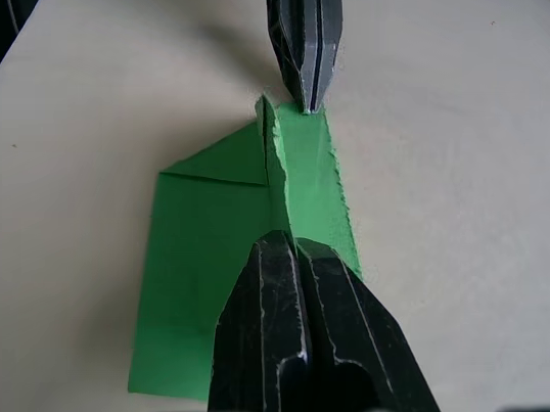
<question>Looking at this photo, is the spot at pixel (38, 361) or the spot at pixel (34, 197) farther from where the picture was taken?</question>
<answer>spot at pixel (34, 197)</answer>
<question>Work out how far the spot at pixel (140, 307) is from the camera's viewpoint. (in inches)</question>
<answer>4.6</answer>
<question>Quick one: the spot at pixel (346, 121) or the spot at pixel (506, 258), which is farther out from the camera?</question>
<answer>spot at pixel (346, 121)</answer>
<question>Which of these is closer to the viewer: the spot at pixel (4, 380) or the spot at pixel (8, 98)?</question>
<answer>spot at pixel (4, 380)</answer>
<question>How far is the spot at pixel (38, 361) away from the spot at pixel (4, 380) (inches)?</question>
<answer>0.3</answer>
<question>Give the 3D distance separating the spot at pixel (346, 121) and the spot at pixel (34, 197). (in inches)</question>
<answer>5.1</answer>
